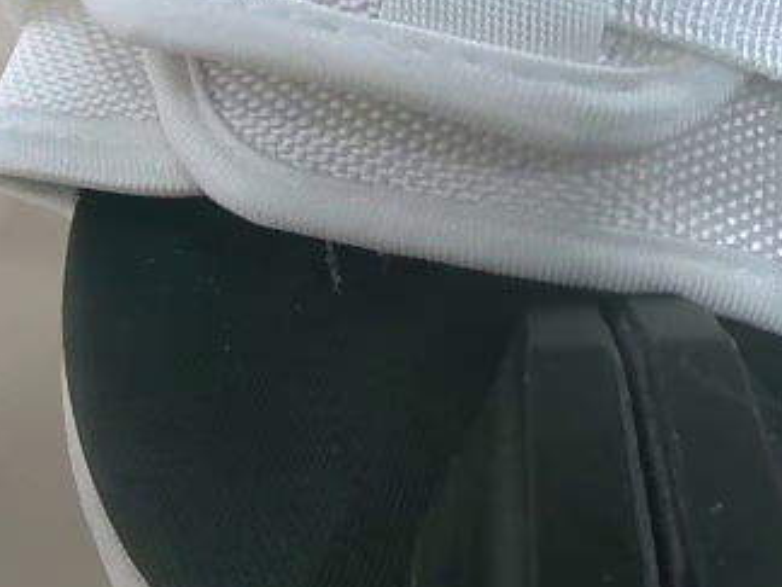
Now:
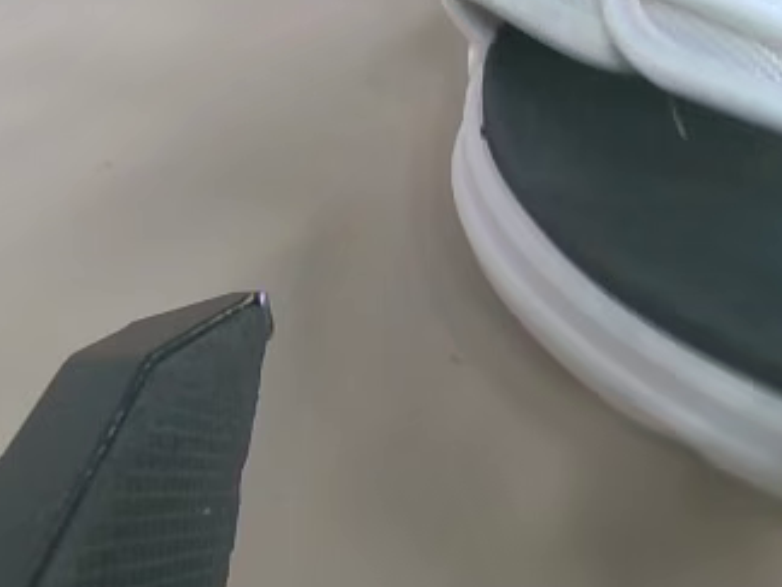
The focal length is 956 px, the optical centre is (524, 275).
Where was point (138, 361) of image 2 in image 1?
on the gripper
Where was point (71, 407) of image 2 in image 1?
on the gripper
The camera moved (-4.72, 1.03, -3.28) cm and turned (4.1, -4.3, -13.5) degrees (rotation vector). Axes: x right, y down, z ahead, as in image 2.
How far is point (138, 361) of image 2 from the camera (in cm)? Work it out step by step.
Match in image 1: it moves with the camera, so can't triangulate
Depth ≈ 7.4 cm
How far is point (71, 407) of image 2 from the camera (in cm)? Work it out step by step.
Match in image 1: it moves with the camera, so can't triangulate
Depth ≈ 7.0 cm
